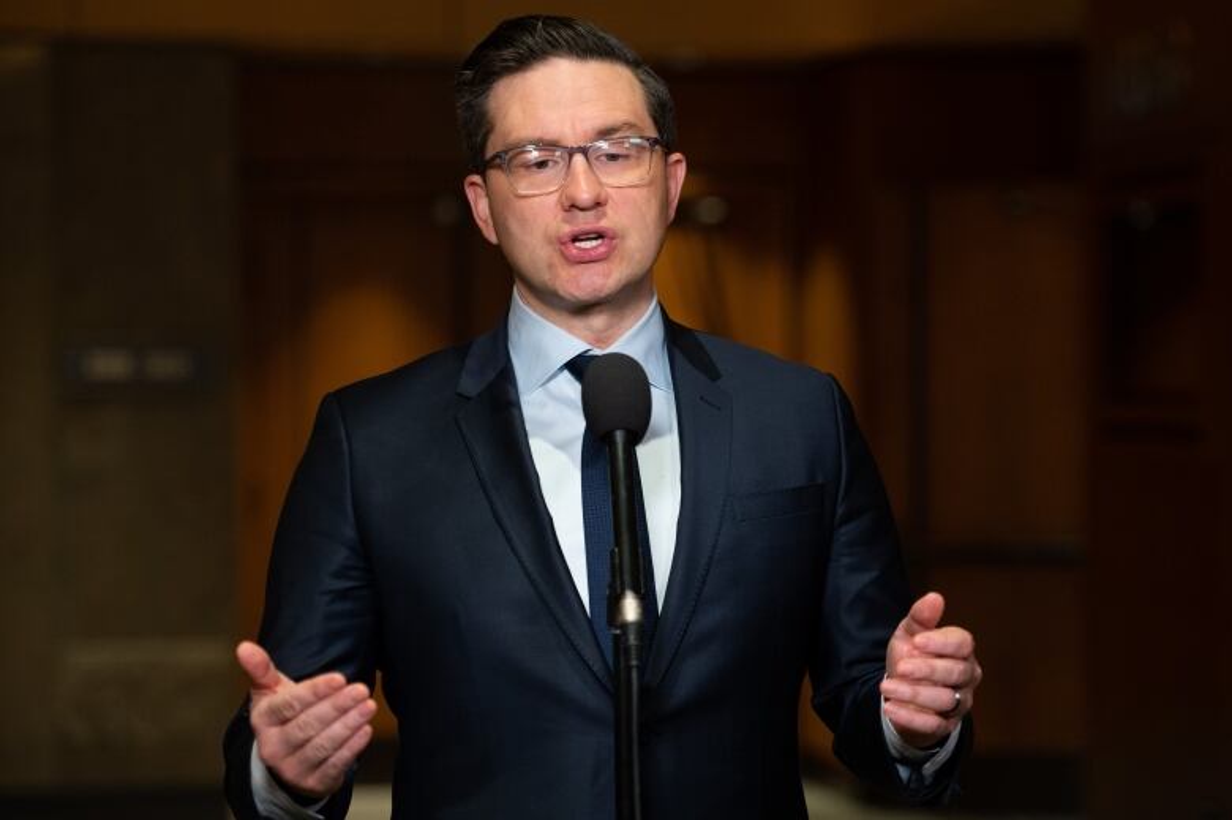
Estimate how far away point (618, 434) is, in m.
4.186
